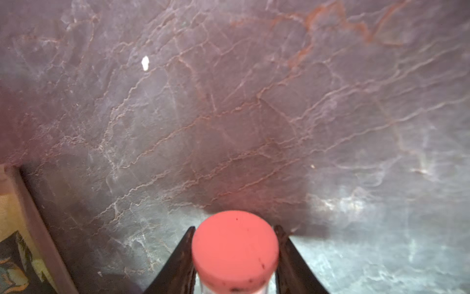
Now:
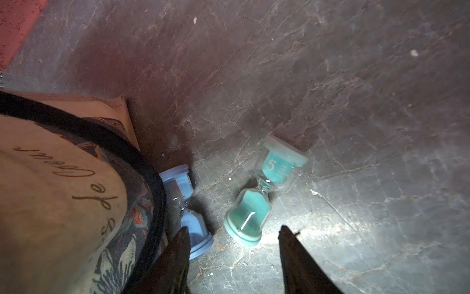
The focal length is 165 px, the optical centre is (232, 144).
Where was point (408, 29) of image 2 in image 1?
out of view
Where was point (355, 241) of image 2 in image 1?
out of view
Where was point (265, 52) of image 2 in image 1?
[293, 185]
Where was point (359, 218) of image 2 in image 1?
out of view
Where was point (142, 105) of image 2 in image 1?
[52, 188]
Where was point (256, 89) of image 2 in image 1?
hidden
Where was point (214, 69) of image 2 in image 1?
[187, 178]
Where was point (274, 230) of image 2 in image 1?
out of view
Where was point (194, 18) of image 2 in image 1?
[144, 59]
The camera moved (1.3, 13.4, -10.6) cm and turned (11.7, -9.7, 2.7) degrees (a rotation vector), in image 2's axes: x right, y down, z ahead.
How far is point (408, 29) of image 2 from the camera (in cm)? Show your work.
Match in image 1: out of view, so can't triangulate
Depth ~ 13.8 cm
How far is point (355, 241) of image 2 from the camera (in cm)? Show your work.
Match in image 1: out of view, so can't triangulate
Depth ~ 15.8 cm
